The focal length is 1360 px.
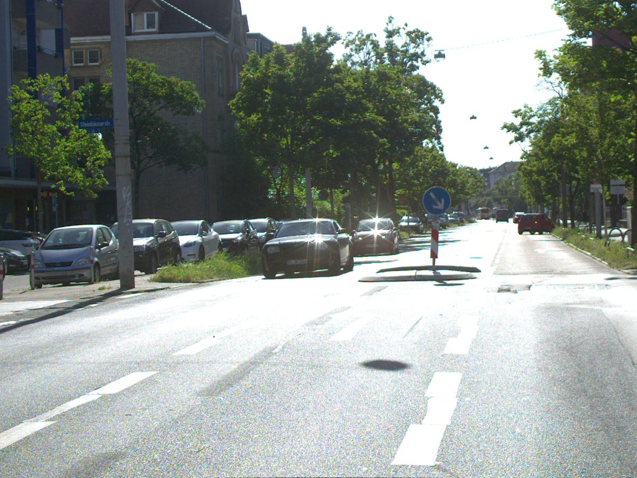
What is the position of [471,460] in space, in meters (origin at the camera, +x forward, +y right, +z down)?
(8.34, 0.93, 1.34)

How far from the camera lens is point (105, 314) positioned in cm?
2135

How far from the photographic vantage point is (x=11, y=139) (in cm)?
7037

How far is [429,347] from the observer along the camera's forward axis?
568 inches

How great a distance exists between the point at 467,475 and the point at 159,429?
2623 mm

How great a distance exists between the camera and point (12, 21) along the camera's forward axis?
70.2 m

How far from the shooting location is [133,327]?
719 inches

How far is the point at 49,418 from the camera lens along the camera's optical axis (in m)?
10.3

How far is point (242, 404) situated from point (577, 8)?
29.0 metres

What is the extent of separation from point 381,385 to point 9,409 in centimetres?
314

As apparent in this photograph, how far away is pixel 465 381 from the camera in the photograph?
39.5ft

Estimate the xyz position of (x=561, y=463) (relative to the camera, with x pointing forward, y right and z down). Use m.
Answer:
(8.25, 1.47, 1.35)

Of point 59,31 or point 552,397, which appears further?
point 59,31

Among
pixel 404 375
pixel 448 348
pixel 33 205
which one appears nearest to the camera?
pixel 404 375

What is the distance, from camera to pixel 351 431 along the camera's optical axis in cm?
955

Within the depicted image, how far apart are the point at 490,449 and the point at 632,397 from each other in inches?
101

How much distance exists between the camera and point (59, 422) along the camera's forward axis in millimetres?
10011

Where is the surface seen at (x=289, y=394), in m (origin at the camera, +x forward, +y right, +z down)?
(11.24, -0.24, 1.27)

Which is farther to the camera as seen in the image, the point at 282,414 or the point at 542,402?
the point at 542,402

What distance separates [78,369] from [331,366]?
8.45 feet

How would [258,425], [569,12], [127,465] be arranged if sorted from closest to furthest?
1. [127,465]
2. [258,425]
3. [569,12]

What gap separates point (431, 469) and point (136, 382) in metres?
4.74

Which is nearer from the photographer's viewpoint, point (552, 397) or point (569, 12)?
point (552, 397)
